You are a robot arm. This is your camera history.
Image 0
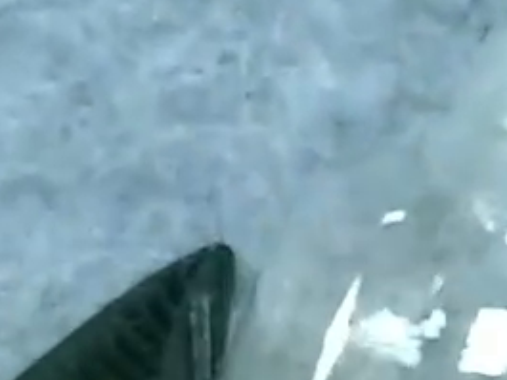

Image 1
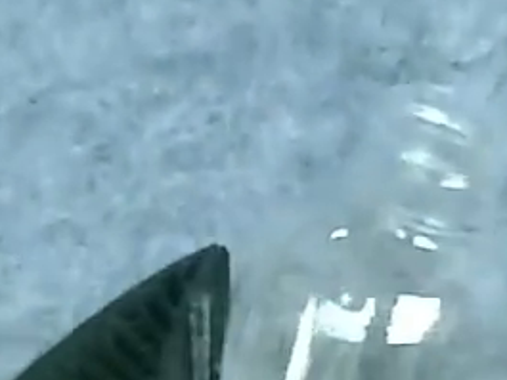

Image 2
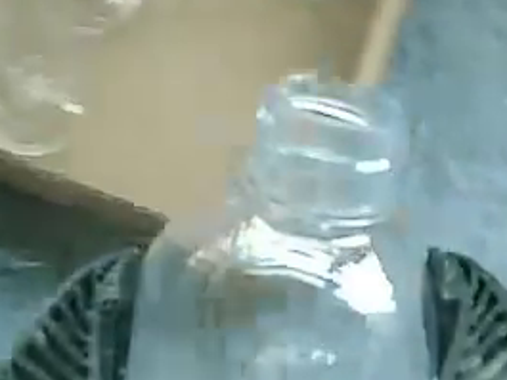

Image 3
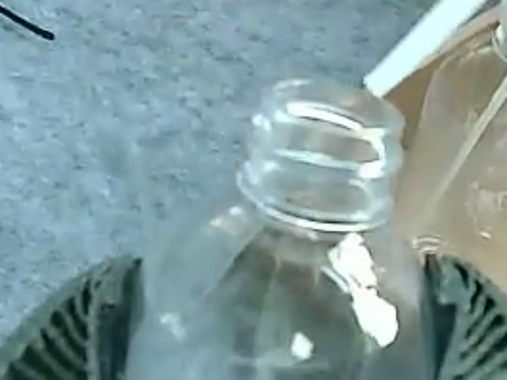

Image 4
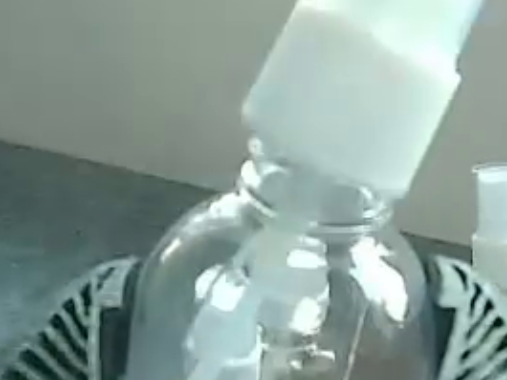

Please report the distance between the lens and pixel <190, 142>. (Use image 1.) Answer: 13.1 centimeters
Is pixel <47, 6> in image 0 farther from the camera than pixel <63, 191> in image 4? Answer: no
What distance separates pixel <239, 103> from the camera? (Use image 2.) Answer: 28.9 centimeters
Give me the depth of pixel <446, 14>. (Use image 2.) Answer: 30.7 centimeters
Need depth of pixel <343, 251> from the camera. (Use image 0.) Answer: 10.8 centimeters
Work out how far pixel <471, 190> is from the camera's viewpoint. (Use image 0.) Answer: 10.6 centimeters
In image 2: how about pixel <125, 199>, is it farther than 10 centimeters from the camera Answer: yes
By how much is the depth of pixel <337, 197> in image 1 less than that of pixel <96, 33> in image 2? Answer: 16.4 centimeters
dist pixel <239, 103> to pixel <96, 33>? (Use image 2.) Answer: 5.5 centimeters
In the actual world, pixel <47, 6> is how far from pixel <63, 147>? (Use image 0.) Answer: 1.8 centimeters
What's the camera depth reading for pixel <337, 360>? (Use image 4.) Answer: 11.4 centimeters
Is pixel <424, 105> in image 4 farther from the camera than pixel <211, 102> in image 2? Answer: no
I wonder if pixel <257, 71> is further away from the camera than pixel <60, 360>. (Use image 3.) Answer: yes
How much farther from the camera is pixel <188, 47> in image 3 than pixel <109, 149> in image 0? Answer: 23.4 centimeters
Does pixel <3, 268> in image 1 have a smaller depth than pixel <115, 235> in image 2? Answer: yes
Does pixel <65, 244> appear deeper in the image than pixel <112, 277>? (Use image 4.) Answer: yes
